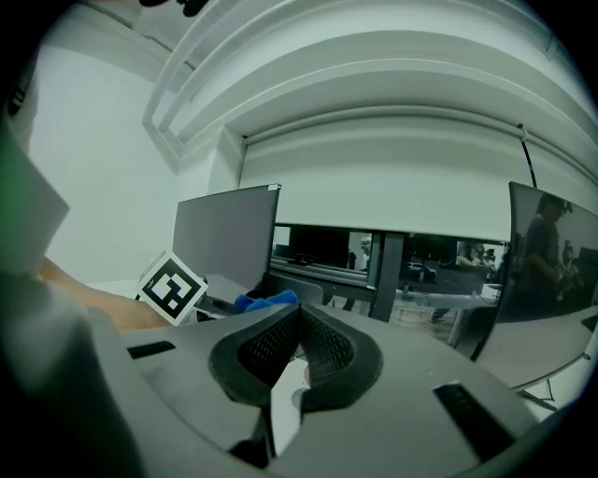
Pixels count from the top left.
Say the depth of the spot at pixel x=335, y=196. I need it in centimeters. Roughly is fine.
60 cm
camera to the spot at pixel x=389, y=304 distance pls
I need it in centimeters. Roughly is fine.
51 cm
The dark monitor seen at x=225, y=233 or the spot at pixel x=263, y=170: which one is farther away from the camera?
the spot at pixel x=263, y=170
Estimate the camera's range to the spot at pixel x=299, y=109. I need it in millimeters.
613 mm
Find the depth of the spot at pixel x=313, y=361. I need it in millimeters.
81 mm
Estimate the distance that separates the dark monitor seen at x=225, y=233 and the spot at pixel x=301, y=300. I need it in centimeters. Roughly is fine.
25 cm
